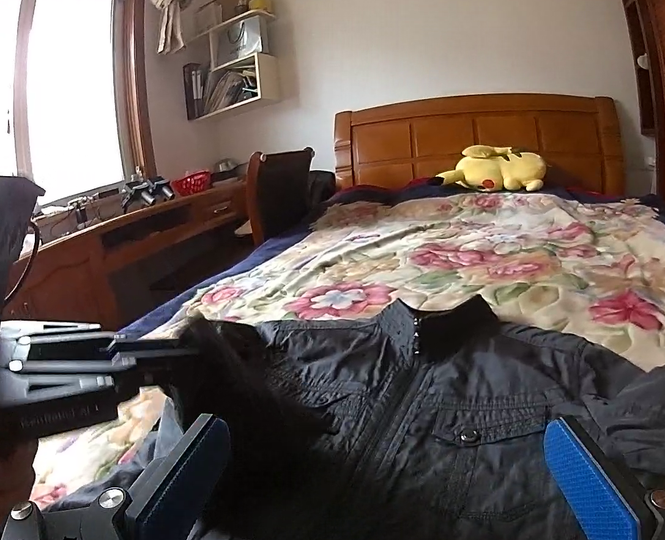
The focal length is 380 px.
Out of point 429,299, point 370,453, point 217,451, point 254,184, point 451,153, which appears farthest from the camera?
point 451,153

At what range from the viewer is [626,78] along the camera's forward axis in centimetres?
124.4

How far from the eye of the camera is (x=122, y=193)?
157.5 centimetres

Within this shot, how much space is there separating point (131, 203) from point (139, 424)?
1.368 metres

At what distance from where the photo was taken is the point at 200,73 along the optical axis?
1947mm

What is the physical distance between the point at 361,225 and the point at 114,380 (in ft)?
4.156

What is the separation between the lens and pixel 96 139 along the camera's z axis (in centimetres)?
156.2

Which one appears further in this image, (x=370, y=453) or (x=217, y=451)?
(x=370, y=453)

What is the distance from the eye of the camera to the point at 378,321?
21.62 inches

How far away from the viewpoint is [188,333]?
0.216 meters

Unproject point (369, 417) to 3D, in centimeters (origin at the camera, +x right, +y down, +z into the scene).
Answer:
(3.5, 14.8, 36.0)

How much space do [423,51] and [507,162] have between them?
759mm

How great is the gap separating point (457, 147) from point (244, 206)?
1085 mm

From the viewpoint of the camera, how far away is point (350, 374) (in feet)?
1.430

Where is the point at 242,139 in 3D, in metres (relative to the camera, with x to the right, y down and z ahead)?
(-0.567, -0.805, 2.201)

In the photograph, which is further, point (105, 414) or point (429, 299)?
point (429, 299)

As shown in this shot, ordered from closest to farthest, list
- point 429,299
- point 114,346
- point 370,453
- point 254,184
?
1. point 114,346
2. point 370,453
3. point 429,299
4. point 254,184

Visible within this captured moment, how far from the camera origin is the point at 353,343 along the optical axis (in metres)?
0.496

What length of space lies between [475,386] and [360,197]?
136.1 centimetres

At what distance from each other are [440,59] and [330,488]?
1898 mm

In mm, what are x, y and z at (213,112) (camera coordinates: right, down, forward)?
(-705, -912, 1997)

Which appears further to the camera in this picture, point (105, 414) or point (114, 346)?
point (114, 346)

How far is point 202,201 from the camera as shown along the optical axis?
1663 mm
